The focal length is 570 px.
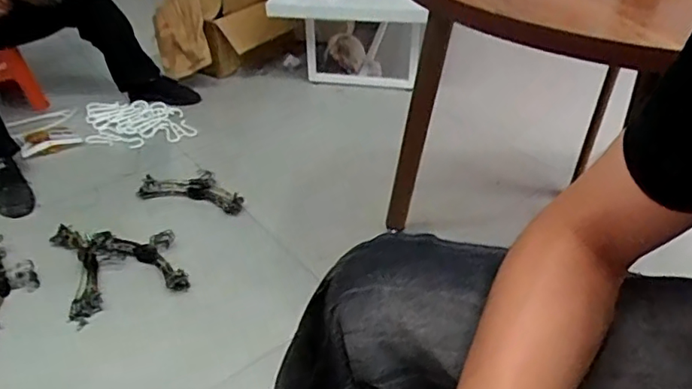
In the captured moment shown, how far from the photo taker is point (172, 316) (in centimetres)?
121.4

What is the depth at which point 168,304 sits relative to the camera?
1223 millimetres

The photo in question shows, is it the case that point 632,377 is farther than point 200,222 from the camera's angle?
No

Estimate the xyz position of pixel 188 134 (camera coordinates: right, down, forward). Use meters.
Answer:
(-0.474, -0.180, 1.709)

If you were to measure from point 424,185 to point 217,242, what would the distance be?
1.636 feet

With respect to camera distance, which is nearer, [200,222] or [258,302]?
[258,302]

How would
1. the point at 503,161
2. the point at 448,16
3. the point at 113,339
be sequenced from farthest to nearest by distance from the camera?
the point at 503,161 → the point at 113,339 → the point at 448,16

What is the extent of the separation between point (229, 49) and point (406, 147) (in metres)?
1.062

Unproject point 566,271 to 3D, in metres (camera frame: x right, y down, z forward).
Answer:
(0.152, 0.053, 0.391)

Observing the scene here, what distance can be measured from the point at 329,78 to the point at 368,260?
5.000 feet

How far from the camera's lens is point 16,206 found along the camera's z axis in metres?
1.412

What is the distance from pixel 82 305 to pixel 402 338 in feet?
3.044

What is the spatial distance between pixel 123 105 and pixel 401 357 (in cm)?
159.5

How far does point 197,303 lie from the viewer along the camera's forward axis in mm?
1236

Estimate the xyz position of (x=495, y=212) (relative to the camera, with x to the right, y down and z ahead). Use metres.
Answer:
(0.400, 0.049, 1.522)

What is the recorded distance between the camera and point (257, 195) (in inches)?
59.31

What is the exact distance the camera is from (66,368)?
3.628 ft

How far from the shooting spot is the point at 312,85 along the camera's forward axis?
6.472 feet

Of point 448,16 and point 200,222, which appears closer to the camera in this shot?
point 448,16

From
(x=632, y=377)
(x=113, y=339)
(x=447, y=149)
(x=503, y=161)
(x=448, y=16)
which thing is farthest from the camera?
(x=503, y=161)

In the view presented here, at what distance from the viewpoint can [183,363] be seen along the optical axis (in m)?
1.169

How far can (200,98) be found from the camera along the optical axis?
2000 millimetres

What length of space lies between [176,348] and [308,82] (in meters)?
1.090
